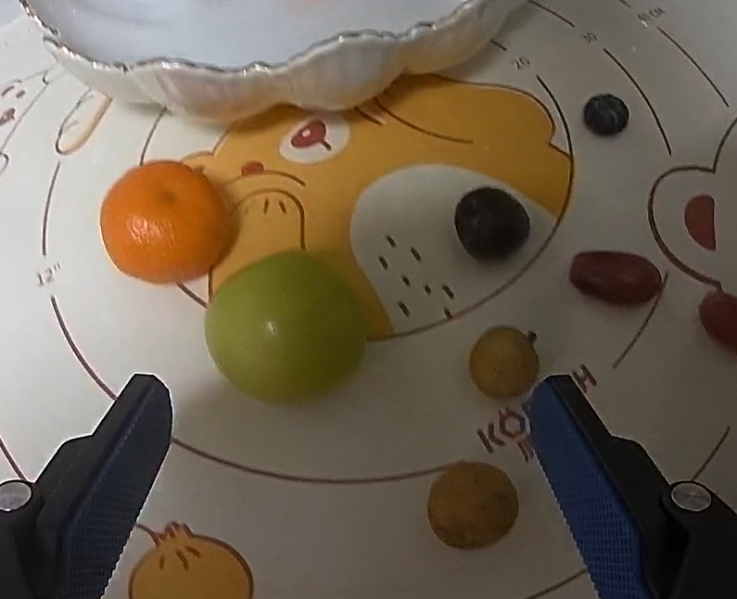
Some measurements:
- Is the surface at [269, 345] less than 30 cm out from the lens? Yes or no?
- Yes.
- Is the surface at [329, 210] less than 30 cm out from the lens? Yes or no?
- Yes.
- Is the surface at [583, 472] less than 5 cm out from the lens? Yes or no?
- No.
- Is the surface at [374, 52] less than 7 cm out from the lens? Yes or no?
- No.
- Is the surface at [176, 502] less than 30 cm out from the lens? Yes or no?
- Yes.
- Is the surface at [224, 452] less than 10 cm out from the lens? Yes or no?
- No.
